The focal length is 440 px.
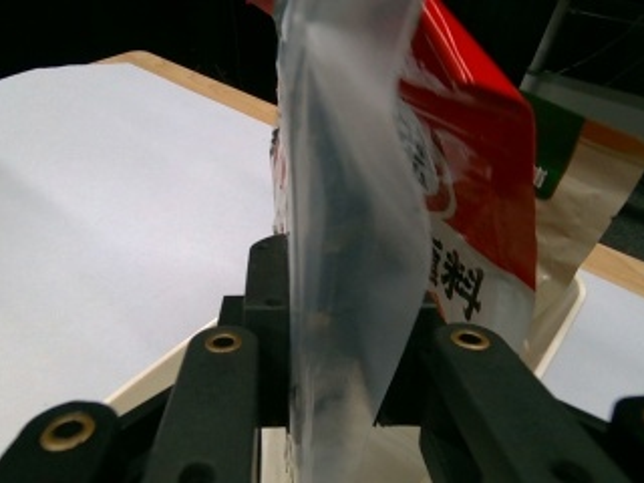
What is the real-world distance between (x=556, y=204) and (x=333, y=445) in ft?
0.614

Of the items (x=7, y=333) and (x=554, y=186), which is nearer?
(x=554, y=186)

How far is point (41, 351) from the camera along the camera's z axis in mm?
268

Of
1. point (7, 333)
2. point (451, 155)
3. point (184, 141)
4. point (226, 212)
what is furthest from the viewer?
point (184, 141)

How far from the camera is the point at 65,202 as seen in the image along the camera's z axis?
1.247 feet

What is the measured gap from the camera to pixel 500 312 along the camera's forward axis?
0.124m

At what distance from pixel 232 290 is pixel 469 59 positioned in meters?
0.264

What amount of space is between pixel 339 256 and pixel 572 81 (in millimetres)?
1762

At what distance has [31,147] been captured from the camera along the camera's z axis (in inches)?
17.27

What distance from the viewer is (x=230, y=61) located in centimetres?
159.5

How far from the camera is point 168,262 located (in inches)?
13.36

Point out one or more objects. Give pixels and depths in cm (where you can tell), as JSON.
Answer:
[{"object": "clear film", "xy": [347, 252]}, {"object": "red packet", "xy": [473, 172], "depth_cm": 9.8}]

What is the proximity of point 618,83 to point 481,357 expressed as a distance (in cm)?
194.4

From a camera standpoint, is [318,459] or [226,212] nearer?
[318,459]

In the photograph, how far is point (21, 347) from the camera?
269 millimetres

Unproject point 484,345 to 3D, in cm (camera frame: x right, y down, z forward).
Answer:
(2.7, 1.7, 7.5)

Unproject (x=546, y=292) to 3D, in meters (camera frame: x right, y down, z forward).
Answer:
(0.116, 0.027, 0.238)

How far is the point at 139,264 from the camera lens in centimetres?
33.4
